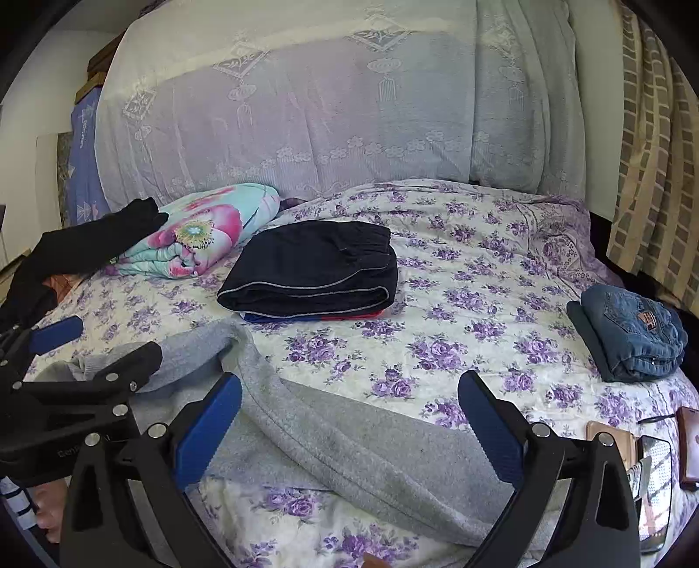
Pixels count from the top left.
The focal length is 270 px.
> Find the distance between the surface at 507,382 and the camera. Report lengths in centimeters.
27.6 cm or so.
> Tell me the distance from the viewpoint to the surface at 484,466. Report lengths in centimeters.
Around 18.7 cm.
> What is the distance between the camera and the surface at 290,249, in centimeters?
It's about 43.6 cm away.
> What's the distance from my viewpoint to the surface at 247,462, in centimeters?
It's about 19.7 cm away.
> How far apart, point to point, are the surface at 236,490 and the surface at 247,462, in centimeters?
It comes to 3.2 cm.
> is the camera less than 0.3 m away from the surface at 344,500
Yes.
